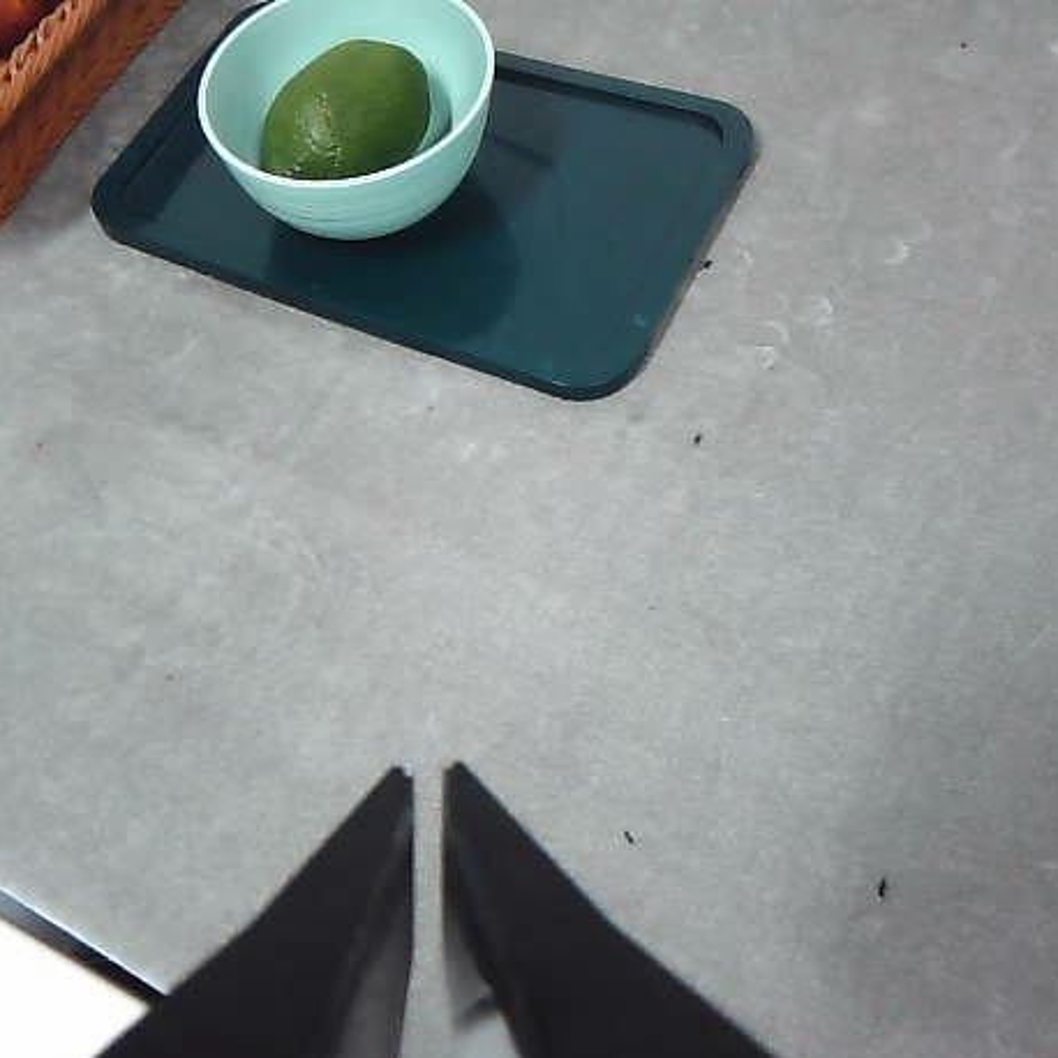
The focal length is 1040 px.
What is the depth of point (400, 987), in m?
0.105
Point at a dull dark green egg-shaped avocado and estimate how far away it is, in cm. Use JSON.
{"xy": [349, 112], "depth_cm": 41.8}
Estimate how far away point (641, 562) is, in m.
0.369
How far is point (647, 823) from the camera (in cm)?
32.7
